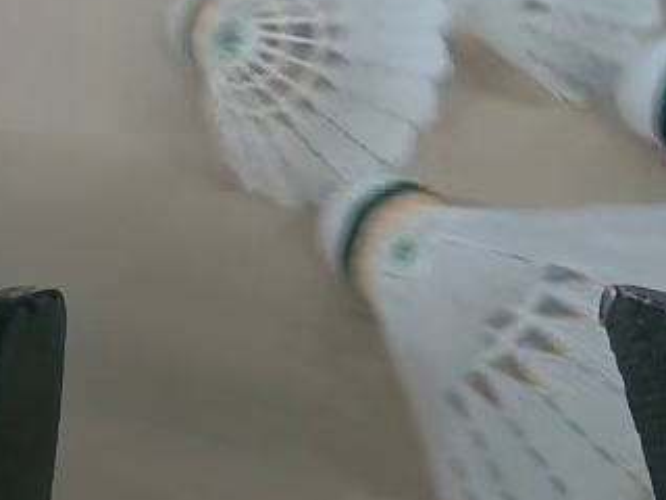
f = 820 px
how far is the point at (348, 257) from the point at (540, 19) in real life
8.5 centimetres
how far is the point at (467, 284) from the point at (592, 94) in real life
8.3 centimetres
how far is the point at (471, 323) from the point at (317, 294) in real life
4.2 centimetres
